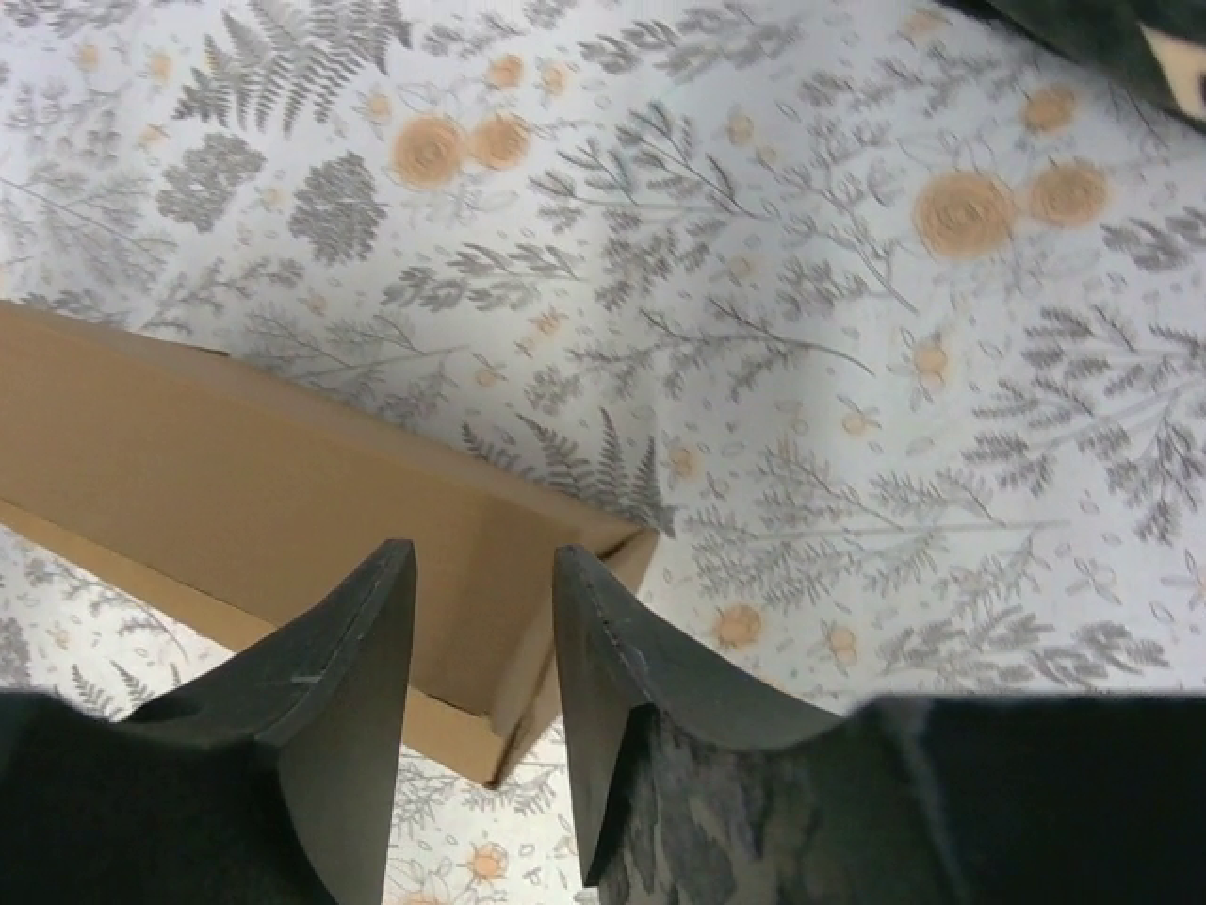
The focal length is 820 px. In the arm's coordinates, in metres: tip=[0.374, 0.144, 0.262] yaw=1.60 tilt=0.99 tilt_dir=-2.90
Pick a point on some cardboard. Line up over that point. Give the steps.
Cardboard: pixel (215, 485)
Going straight down, the gripper lands at: (649, 540)
Error right in the image ≈ -0.097 m
Error up in the image ≈ 0.019 m
Image right, in the arm's axes = (cos(yaw), sin(yaw)) = (cos(1.60), sin(1.60)) = (-0.029, 1.000)
Image up, in the arm's axes = (-sin(yaw), cos(yaw)) = (-1.000, -0.029)
Move = error right × image right + error up × image up = -0.097 × (-0.029, 1.000) + 0.019 × (-1.000, -0.029) = (-0.016, -0.098) m
Target = tip + move = (0.374, 0.144) + (-0.016, -0.098) = (0.358, 0.046) m
Distance to move = √((-0.016)² + (-0.098)²) = 0.099 m
Lined up before the move (within 0.02 m)? 0.099 ≥ 0.02, so no
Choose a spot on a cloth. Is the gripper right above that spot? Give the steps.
Cloth: pixel (792, 268)
Going straight down, the gripper lands at: (649, 540)
Error right in the image ≈ 0.068 m
Error up in the image ≈ 0.127 m
Image right, in the arm's axes = (cos(yaw), sin(yaw)) = (cos(1.60), sin(1.60)) = (-0.029, 1.000)
Image up, in the arm's axes = (-sin(yaw), cos(yaw)) = (-1.000, -0.029)
Move = error right × image right + error up × image up = 0.068 × (-0.029, 1.000) + 0.127 × (-1.000, -0.029) = (-0.129, 0.064) m
Target = tip + move = (0.374, 0.144) + (-0.129, 0.064) = (0.245, 0.208) m
Distance to move = √((-0.129)² + 0.064²) = 0.144 m
Lined up (within 0.02 m)? 0.144 ≥ 0.02, so no
